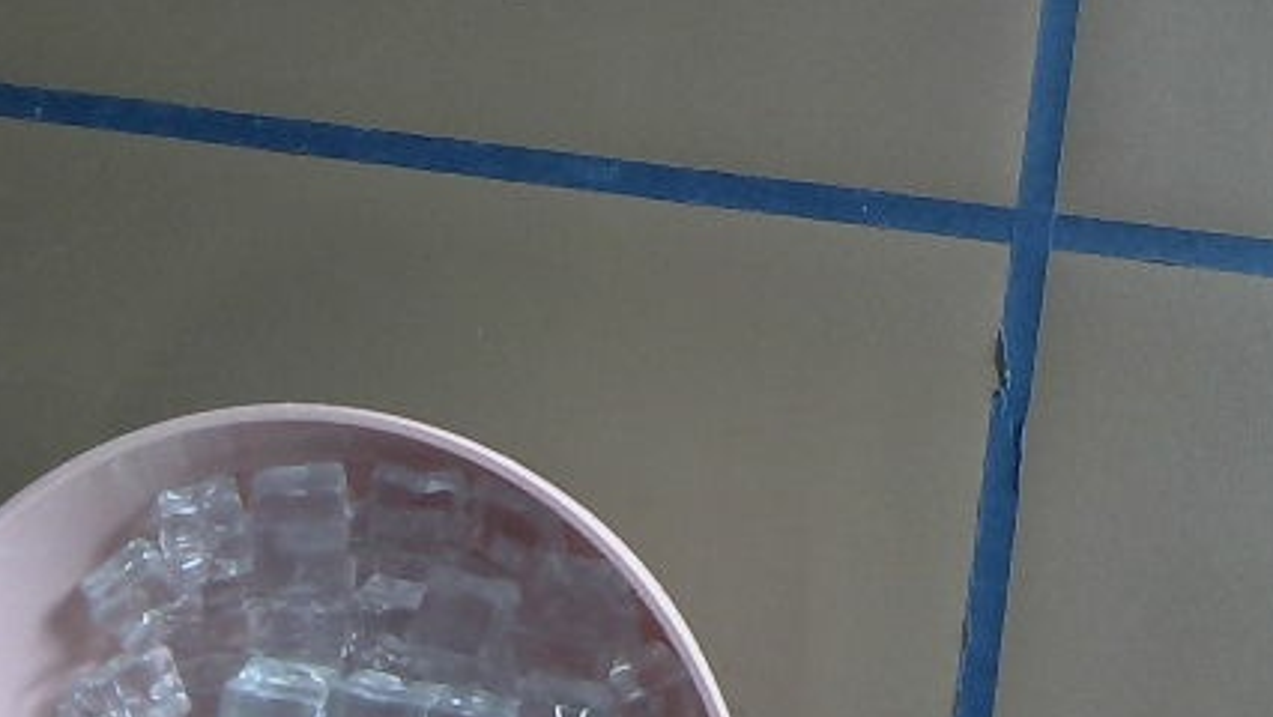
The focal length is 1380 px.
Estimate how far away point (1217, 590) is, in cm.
36.9
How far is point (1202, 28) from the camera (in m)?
0.383
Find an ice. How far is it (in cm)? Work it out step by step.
Location: (201, 518)
Edges: (191, 489), (218, 578)
Apparent span = √((218 - 191)² + (578 - 489)²) = 93 px
Real span ≈ 2.3 cm
Depth = focal length × real span / apparent span = 1380 × 2.3 / 93 = 34.1 cm
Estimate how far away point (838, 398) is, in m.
0.380
